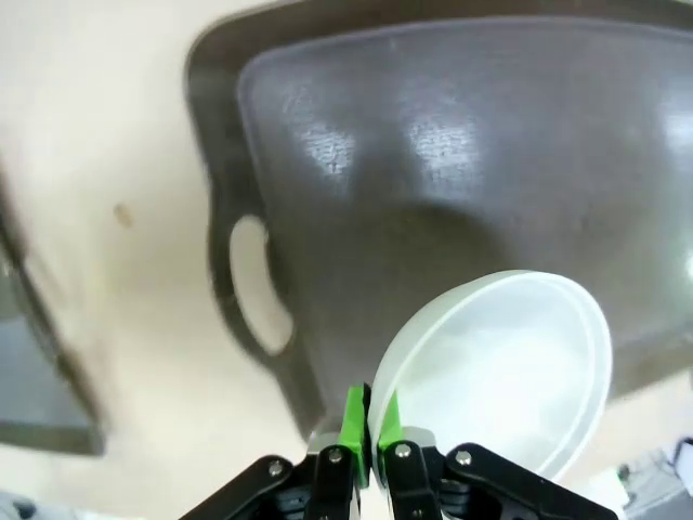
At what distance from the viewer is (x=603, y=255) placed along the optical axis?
0.808 feet

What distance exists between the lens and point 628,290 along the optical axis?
0.26 metres

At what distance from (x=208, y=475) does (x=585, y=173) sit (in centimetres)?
38.4

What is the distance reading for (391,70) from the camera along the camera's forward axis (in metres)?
0.19

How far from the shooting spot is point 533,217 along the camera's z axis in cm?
23.0

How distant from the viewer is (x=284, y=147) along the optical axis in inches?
7.98

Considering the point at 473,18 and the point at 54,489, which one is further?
the point at 54,489

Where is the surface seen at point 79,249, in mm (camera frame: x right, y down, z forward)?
(-167, -12, 214)

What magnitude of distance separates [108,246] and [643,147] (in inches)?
14.76

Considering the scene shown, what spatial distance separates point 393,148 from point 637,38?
0.652 feet

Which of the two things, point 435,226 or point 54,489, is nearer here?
point 435,226

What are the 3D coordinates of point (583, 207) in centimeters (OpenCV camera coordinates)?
(16.5, -4.1, 23.1)

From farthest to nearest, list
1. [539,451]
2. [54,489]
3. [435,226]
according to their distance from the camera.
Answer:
[54,489]
[435,226]
[539,451]

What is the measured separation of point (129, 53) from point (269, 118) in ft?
0.30

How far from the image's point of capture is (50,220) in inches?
7.99

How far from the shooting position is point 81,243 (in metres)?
0.21

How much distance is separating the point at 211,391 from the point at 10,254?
180 mm

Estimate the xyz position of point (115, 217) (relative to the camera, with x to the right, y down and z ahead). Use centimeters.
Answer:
(-13.5, -3.0, 20.9)

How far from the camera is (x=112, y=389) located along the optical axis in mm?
259

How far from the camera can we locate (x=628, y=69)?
0.19m

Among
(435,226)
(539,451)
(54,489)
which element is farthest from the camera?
(54,489)

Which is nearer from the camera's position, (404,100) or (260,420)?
(404,100)

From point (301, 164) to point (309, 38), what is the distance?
6.8 cm
